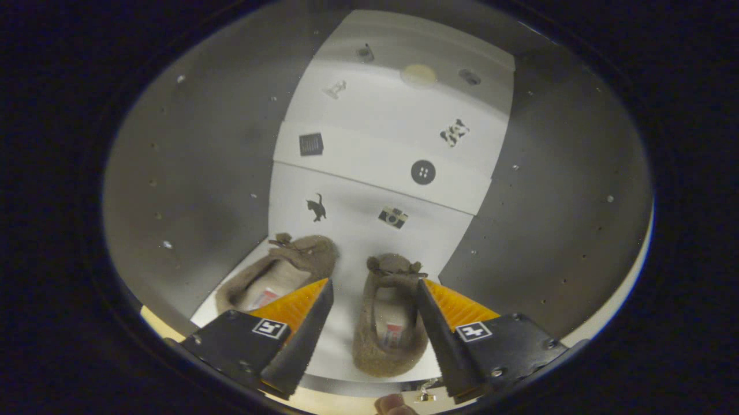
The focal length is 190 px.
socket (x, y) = socket not visible
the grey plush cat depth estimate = not found
